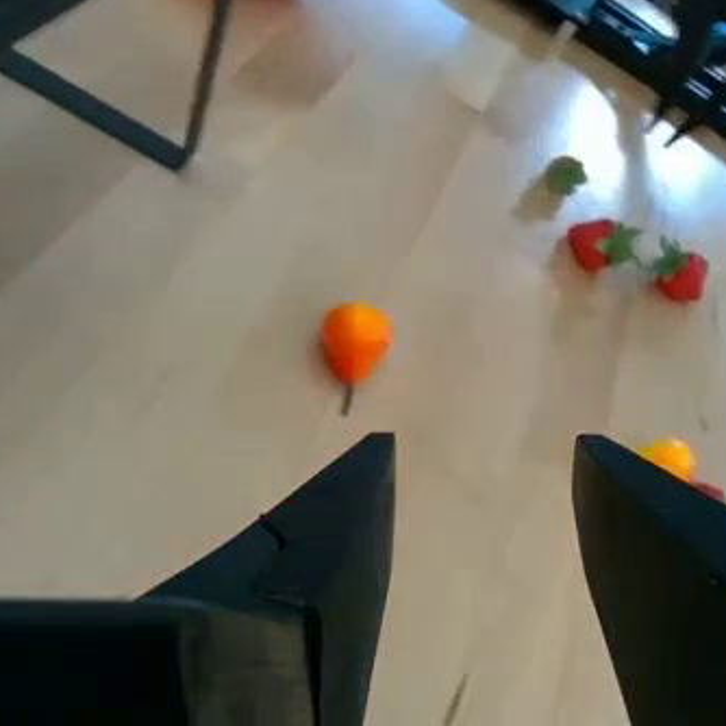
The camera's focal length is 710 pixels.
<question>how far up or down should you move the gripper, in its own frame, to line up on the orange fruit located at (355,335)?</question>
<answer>5.0 centimetres down</answer>
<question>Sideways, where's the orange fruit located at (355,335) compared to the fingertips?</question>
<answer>3.9 centimetres left</answer>
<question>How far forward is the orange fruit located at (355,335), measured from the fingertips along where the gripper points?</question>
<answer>20.3 centimetres</answer>
